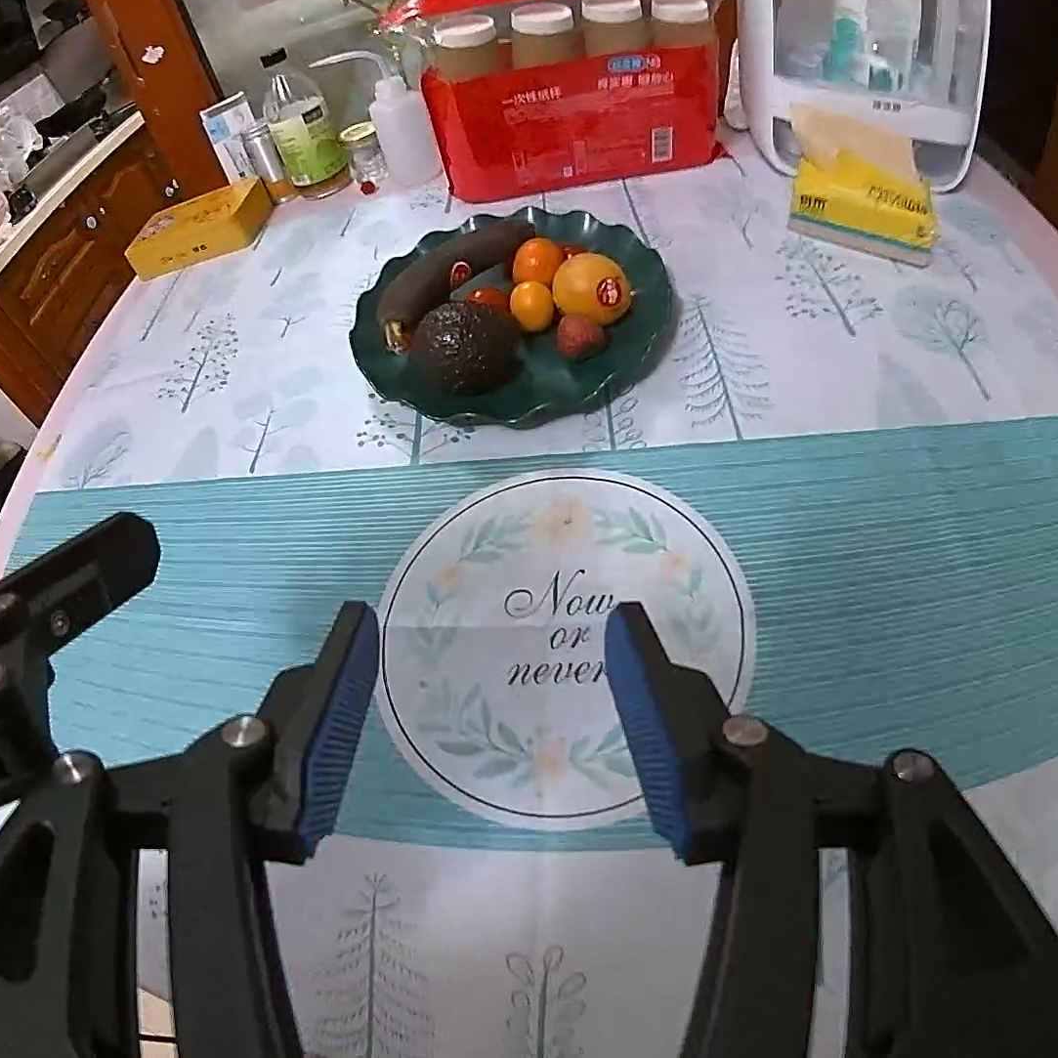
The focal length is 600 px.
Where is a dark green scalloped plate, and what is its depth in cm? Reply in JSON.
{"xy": [550, 385], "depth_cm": 39.8}
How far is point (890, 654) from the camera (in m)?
0.250
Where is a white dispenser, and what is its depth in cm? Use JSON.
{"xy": [783, 63], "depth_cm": 42.0}
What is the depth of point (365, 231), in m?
0.587
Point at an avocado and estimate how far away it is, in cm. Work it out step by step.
Location: (464, 346)
Opposite edges: (411, 342), (516, 354)
Size in pixels = sqrt((516 - 411)^2 + (354 - 342)^2) = 106 px
Real size: about 6.9 cm
Depth = focal length * real size / size in pixels = 600 * 6.9 / 106 = 39.1 cm
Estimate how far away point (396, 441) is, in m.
0.402
